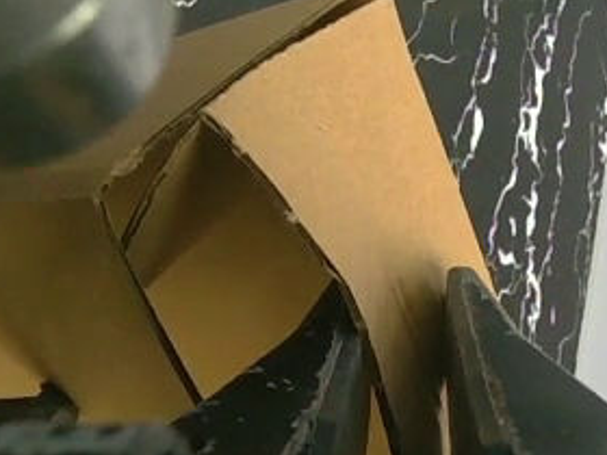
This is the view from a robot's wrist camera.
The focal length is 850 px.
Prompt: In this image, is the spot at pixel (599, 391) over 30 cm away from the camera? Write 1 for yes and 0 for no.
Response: 1

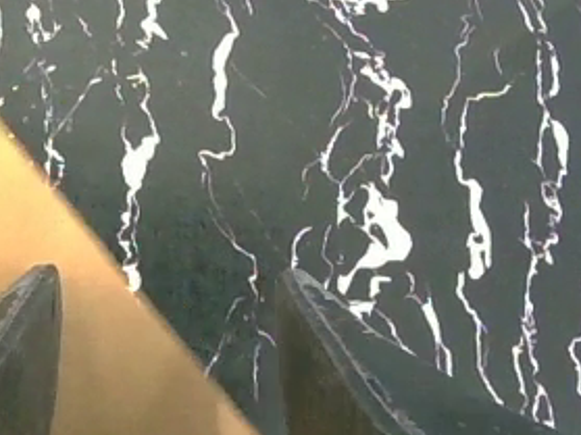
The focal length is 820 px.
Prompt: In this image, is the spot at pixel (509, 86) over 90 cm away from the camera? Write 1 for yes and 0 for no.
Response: 0

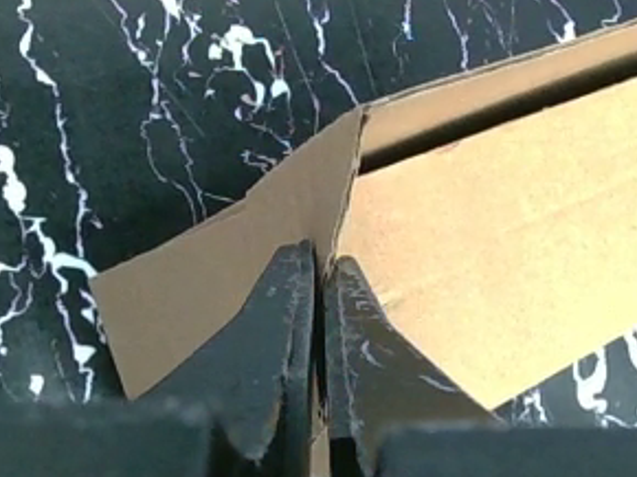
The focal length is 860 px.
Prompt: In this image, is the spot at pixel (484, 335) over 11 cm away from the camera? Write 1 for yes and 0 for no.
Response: 1

